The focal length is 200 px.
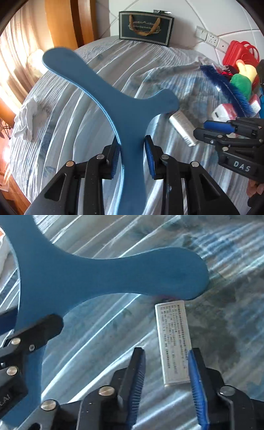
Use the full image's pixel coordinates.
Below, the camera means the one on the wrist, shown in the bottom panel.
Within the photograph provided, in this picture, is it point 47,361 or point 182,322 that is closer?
point 182,322

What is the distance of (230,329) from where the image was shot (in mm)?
159

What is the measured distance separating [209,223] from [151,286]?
0.12 meters

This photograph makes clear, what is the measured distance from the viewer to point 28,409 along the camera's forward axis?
13.9cm

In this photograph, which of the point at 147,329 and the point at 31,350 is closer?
the point at 31,350

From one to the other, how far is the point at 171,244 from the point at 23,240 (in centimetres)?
16.1

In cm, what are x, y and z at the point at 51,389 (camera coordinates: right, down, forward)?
(-9.0, 7.3, 19.3)

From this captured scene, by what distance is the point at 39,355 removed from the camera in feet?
0.48

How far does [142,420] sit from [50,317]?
0.11m

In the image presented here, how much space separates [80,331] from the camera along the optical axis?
20.7 centimetres

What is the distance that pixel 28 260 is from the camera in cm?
13.7

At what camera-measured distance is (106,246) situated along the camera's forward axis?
242mm

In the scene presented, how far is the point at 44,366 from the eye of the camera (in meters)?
0.21

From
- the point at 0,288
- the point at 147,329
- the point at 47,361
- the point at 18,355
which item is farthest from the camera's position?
the point at 0,288

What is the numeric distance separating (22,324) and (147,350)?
0.367ft

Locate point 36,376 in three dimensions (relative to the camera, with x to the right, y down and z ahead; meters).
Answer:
(-0.080, 0.045, 0.144)

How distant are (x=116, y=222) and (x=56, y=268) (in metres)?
0.15

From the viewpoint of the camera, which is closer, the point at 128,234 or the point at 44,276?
the point at 44,276

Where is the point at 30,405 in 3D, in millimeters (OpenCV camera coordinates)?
(-89, 71, 140)

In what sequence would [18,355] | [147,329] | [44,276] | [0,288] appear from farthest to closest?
[0,288]
[147,329]
[44,276]
[18,355]

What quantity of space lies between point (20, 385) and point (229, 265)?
20.8 centimetres

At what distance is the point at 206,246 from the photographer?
7.73 inches

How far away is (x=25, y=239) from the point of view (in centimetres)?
13.1
